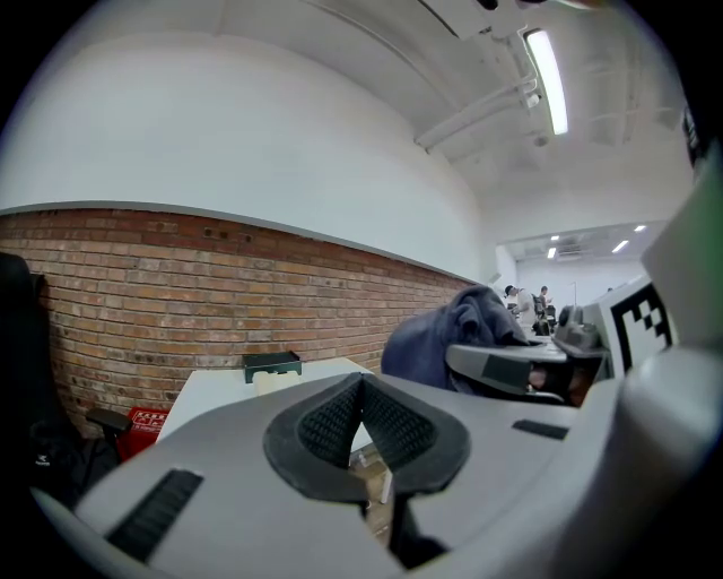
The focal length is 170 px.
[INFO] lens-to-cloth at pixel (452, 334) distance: 14.5 cm
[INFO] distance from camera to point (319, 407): 6.5 cm
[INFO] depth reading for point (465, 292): 15.7 cm
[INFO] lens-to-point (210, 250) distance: 61.8 cm
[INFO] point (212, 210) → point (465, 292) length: 85.3 cm
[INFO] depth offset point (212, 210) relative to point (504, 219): -176.1 cm
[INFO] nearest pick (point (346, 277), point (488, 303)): Point (488, 303)
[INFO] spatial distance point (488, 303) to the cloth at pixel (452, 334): 4.8 cm
